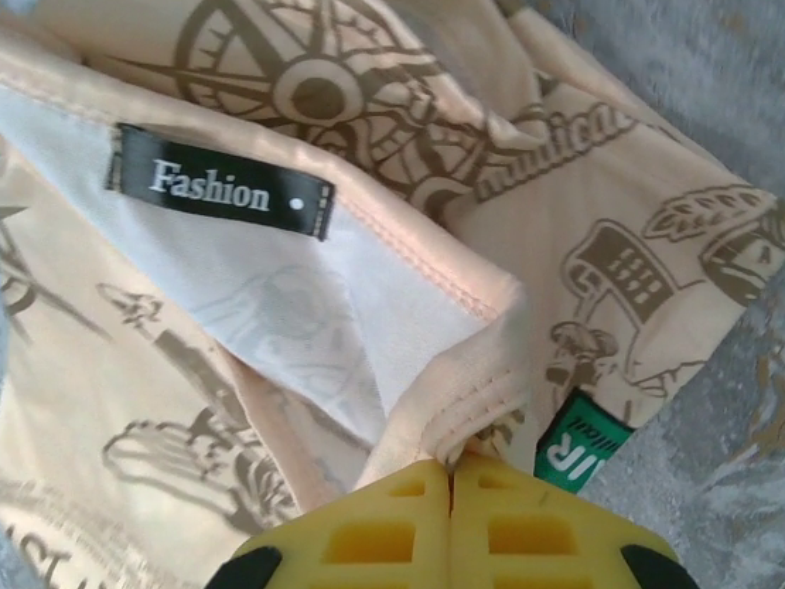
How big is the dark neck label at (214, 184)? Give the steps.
Real span ~ 4.8 cm
Endpoints: (114, 157), (329, 216)
Span in the image = sqrt((329 - 114)**2 + (216 - 157)**2) = 223 px
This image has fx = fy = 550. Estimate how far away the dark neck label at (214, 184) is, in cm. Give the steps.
Depth = focal length * real span / span in the image = 550 * 4.8 / 223 = 11.8 cm
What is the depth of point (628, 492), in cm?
18.0
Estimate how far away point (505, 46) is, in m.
0.16
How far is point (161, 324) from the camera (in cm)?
15.5
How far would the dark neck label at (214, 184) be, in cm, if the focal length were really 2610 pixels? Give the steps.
Depth = focal length * real span / span in the image = 2610 * 4.8 / 223 = 56.2 cm
